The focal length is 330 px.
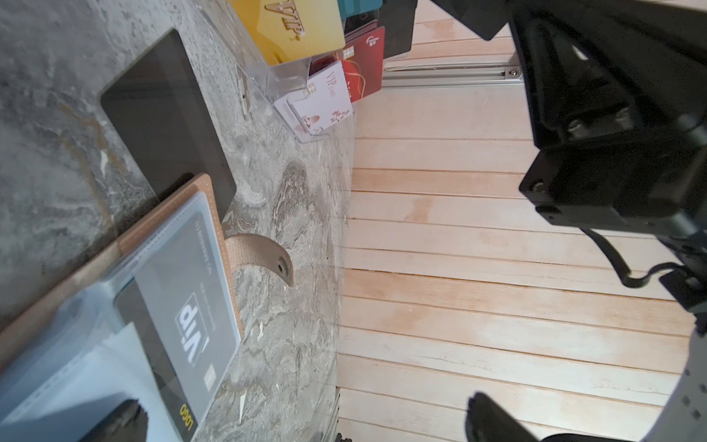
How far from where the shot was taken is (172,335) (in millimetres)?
121

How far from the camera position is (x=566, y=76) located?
186 mm

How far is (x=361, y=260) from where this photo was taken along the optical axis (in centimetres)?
84.4

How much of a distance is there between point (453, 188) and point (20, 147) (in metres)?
0.83

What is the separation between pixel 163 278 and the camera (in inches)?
4.47

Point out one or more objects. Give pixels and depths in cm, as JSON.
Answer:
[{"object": "plain black card", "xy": [164, 116], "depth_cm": 12.3}]

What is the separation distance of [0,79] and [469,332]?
0.87 meters

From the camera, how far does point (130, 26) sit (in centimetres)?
10.4

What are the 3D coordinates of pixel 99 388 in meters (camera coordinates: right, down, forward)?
(-0.077, 0.047, 0.087)

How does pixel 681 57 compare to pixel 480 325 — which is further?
pixel 480 325

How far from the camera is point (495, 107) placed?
838 millimetres

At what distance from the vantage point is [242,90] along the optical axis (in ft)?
0.62

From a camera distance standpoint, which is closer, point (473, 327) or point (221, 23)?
point (221, 23)

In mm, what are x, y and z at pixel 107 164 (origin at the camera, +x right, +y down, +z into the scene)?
(-82, -18, 97)

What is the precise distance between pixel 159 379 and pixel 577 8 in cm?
21.7

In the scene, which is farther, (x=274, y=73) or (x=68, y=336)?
(x=274, y=73)

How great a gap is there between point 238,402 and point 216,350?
0.255 ft

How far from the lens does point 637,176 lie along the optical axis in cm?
16.6
